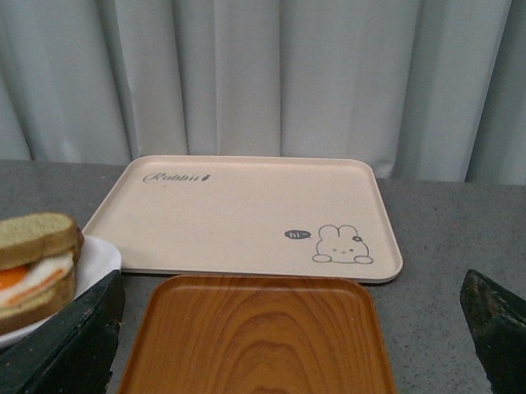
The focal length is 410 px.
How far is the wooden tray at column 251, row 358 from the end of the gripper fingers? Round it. 11 inches.
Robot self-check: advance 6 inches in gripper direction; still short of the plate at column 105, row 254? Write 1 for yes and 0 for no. 1
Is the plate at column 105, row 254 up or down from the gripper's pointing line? Down.
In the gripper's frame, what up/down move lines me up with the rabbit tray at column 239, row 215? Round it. Down by 9 inches.
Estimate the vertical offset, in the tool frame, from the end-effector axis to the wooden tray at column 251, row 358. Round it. Down by 9 inches.
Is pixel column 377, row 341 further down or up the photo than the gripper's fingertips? Down.
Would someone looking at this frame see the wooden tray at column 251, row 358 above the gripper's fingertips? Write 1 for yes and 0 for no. 0.
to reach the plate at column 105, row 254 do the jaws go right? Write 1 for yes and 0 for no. 0
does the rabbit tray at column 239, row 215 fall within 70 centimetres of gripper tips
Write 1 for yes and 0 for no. 1
